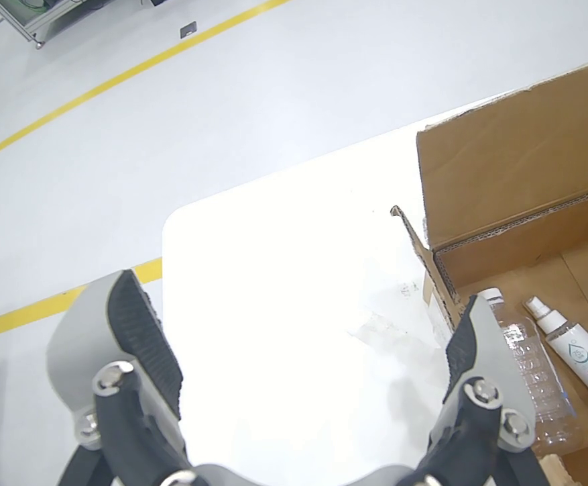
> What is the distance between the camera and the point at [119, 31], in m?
2.45 m
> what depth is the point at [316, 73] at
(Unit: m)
1.61 m
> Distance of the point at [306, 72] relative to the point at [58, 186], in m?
1.51 m
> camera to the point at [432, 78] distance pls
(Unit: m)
1.40 m
